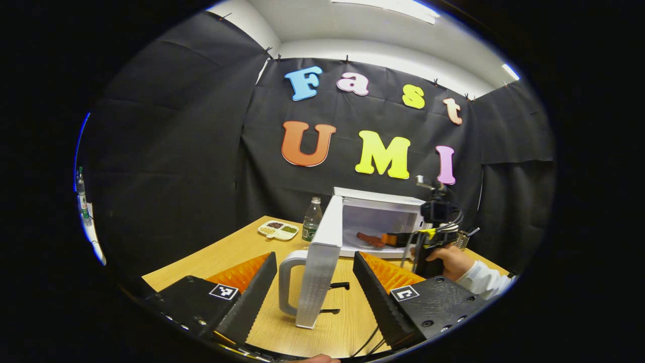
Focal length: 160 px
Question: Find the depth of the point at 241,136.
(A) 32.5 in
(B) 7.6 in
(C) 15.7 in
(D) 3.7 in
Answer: (A) 32.5 in

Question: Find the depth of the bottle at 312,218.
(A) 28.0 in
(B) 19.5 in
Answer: (B) 19.5 in

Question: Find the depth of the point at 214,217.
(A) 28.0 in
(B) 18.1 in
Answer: (A) 28.0 in

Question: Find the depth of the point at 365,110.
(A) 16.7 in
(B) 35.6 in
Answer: (B) 35.6 in

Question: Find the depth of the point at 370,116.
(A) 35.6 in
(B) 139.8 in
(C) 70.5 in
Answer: (A) 35.6 in

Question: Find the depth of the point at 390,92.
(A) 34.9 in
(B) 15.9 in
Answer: (A) 34.9 in

